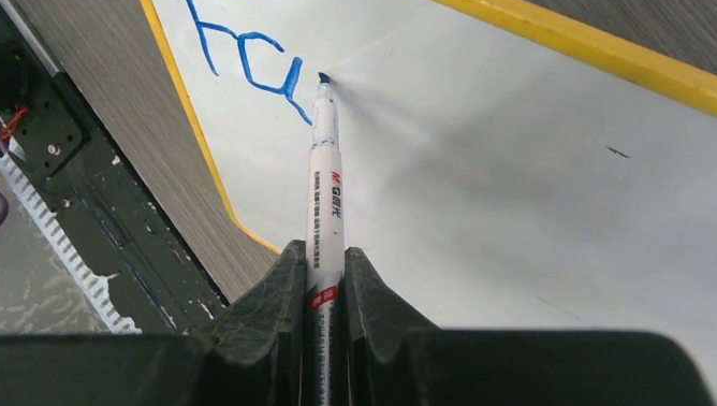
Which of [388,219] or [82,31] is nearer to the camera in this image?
[388,219]

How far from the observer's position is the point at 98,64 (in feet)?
1.350

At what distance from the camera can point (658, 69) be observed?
98mm

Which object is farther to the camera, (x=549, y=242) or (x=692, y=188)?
(x=549, y=242)

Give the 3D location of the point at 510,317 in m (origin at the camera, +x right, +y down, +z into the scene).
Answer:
(0.076, 0.057, 0.236)

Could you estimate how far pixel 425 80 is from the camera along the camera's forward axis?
0.452 feet

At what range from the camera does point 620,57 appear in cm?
10.0

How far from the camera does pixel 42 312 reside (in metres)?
0.468

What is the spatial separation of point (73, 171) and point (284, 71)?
0.362 meters

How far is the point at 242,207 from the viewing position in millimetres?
336

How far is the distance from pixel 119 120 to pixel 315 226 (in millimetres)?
366

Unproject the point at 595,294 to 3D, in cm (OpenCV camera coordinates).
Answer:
(9.0, 3.5, 18.1)

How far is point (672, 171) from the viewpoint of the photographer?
117mm

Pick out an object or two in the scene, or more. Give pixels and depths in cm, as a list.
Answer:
- marker (324,194): 12.9 cm

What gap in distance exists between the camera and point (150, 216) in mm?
419

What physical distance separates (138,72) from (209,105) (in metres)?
0.230

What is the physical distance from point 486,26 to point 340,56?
5.2cm

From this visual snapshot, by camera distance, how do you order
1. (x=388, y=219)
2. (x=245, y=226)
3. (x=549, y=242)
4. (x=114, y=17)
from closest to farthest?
1. (x=549, y=242)
2. (x=388, y=219)
3. (x=245, y=226)
4. (x=114, y=17)
